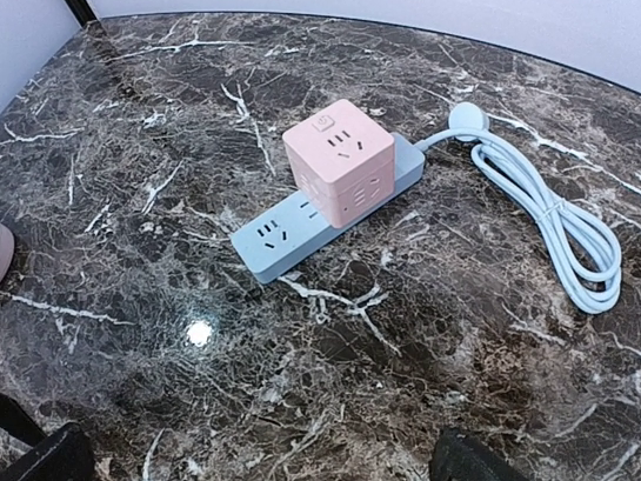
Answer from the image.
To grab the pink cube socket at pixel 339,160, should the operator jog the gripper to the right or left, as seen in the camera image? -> right
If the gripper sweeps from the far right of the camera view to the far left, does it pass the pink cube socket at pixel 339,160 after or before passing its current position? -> before
